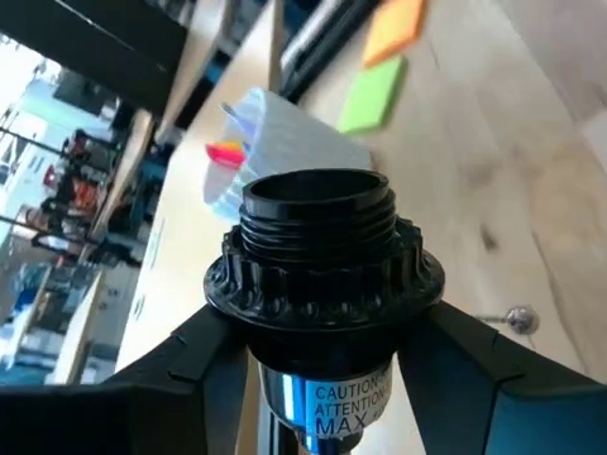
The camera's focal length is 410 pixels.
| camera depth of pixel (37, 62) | 4000 millimeters. |
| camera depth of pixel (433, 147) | 333 millimeters. |
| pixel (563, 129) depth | 245 millimeters. |
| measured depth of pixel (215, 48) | 2019 millimeters. |
